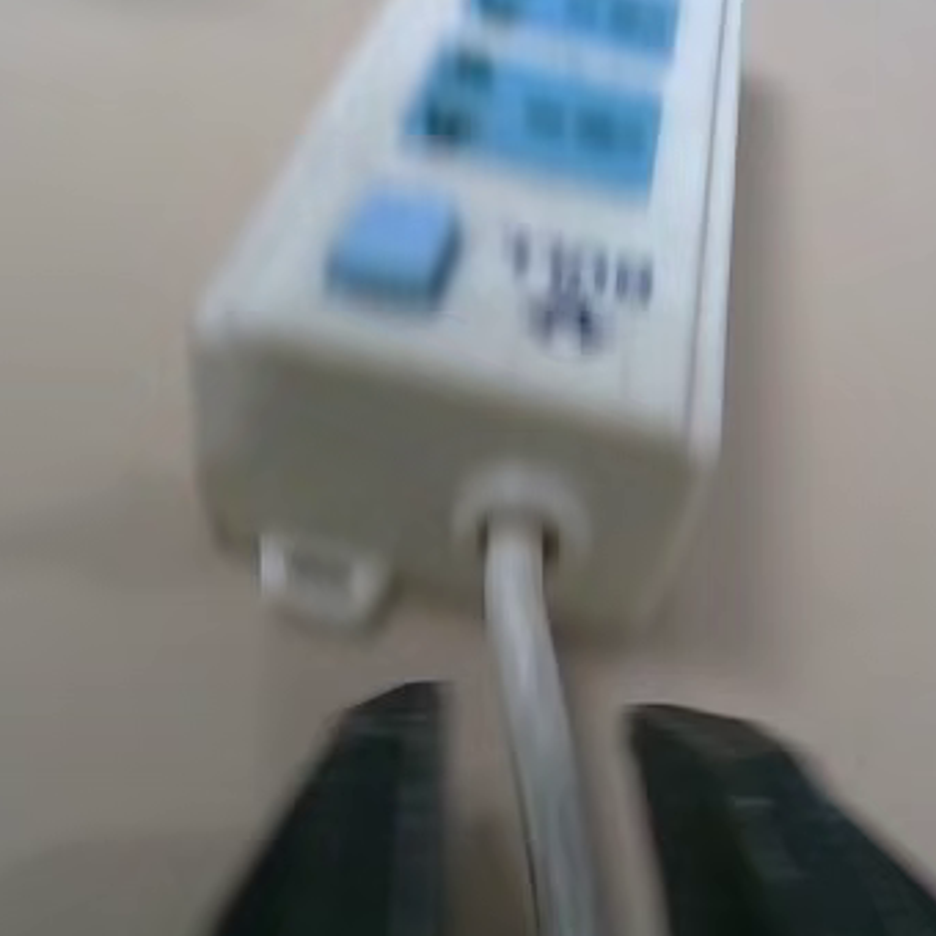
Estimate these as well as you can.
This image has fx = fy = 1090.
Query: How much distance separates the camera from the blue switch?
A: 21 mm B: 37 mm C: 64 mm D: 111 mm
Result: D
Query: How wide do my fingers need to spread to hold the blue switch?
A: 27 mm B: 13 mm
Result: B
